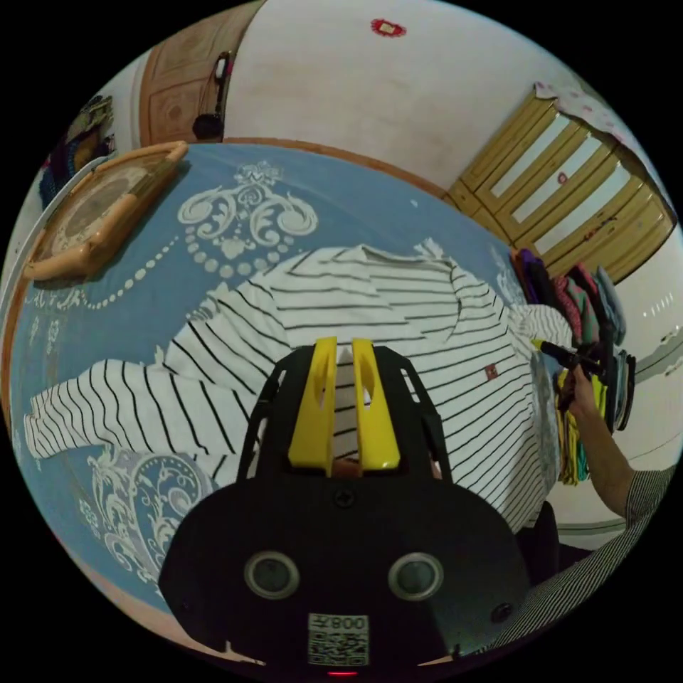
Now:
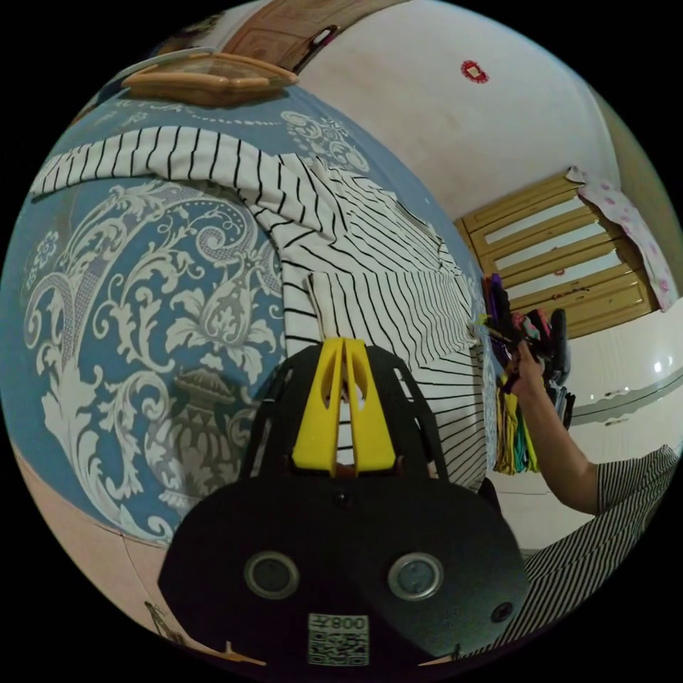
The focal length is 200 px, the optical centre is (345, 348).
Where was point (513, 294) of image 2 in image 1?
[545, 245]
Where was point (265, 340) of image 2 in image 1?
hidden
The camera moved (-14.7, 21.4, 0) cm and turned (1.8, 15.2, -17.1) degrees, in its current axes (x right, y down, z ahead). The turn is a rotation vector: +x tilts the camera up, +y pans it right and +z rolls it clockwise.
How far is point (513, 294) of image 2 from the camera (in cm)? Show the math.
In image 1: (545, 245)
Lens distortion: too large to triangulate
Depth: about 182.9 cm
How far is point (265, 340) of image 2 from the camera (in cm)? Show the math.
In image 1: hidden, so can't triangulate
Depth: about 20.3 cm
